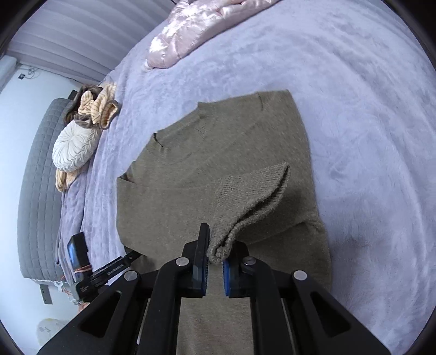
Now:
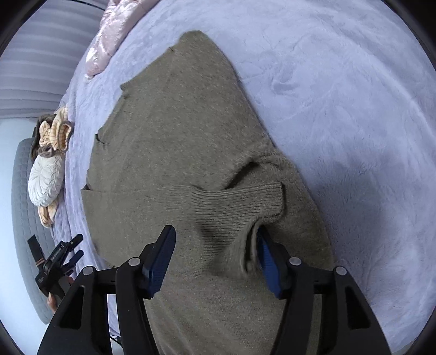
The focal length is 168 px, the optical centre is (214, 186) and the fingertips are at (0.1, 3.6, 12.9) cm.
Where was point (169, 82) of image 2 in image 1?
[252, 129]
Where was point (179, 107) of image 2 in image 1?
[259, 157]
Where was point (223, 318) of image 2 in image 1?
[241, 321]
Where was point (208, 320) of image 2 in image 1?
[224, 321]
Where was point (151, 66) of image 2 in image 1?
[234, 100]
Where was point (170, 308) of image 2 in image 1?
[192, 306]
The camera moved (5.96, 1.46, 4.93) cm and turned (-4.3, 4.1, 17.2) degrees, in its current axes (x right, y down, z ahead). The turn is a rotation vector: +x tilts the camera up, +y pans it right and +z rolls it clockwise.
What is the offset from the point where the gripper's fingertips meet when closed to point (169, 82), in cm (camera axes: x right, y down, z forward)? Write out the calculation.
In image 1: (252, 129)
Lens distortion: too large to triangulate
Depth by eye ≈ 15.4 cm
Right of the camera ≈ -4.9 cm
Down from the camera ≈ -11.3 cm
Offset = (right, down, depth) - fingertips = (-4.9, -11.3, 15.4) - (0.1, 3.6, 12.9) = (-5.0, -14.9, 2.5) cm
Would the fingertips close on that exact spot? no
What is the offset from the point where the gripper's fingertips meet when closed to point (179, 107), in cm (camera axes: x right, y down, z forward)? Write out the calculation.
In image 1: (259, 157)
Lens distortion: too large to triangulate
Depth by eye ≈ 14.8 cm
Right of the camera ≈ -3.4 cm
Down from the camera ≈ -7.6 cm
Offset = (right, down, depth) - fingertips = (-3.4, -7.6, 14.8) - (0.1, 3.6, 12.9) = (-3.5, -11.2, 1.9) cm
Would the fingertips close on that exact spot? no
